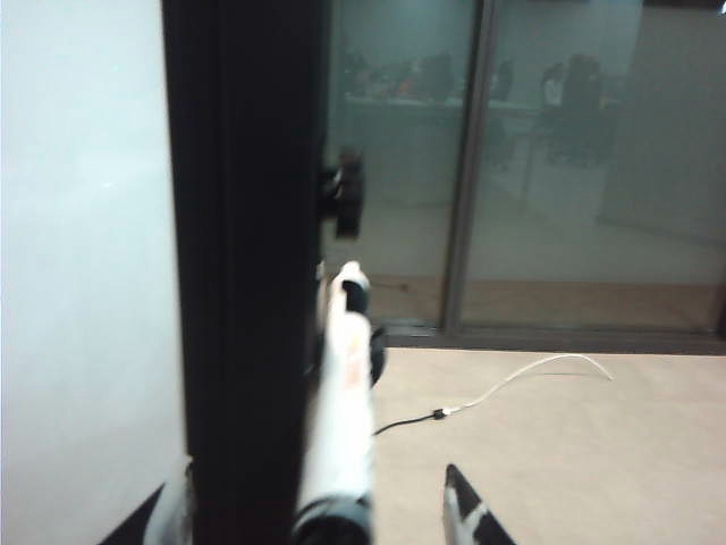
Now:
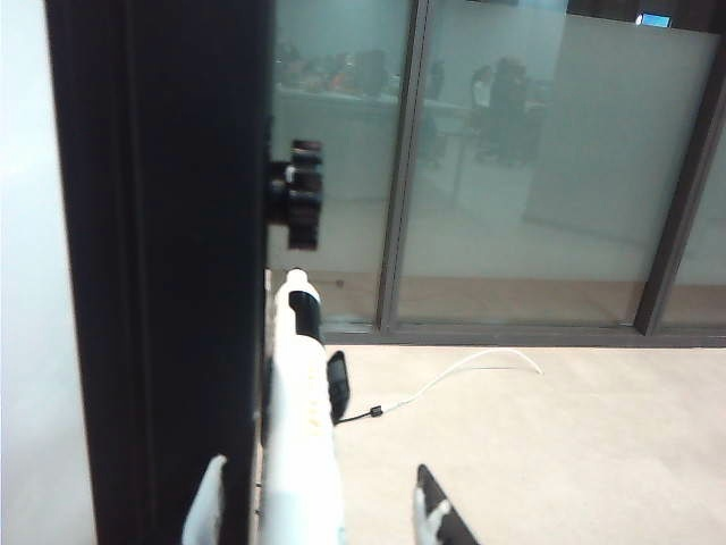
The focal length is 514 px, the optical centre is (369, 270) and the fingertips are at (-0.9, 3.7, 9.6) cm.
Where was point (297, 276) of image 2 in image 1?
[350, 267]
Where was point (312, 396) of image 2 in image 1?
[354, 360]
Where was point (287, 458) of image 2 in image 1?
[330, 406]
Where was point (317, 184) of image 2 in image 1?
[358, 187]
